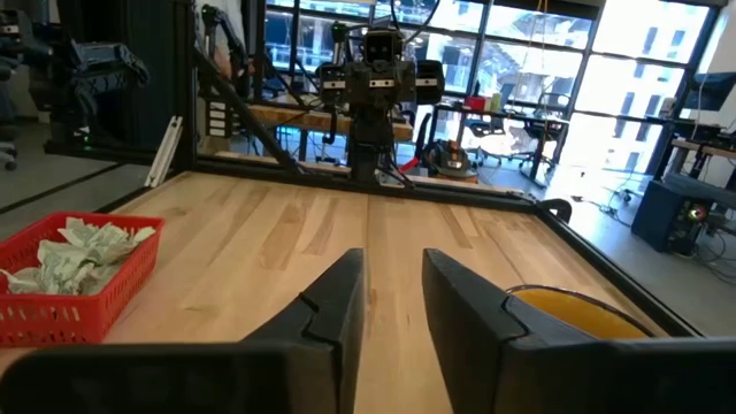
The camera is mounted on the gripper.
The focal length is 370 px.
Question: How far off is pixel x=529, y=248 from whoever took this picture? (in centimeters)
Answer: 60.0

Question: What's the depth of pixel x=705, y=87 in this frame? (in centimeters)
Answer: 340.1

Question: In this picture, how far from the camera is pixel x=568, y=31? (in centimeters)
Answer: 392.7

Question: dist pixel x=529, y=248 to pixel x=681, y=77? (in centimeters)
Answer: 472.6

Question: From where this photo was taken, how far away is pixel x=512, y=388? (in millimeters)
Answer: 60

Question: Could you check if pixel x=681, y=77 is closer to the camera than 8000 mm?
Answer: yes

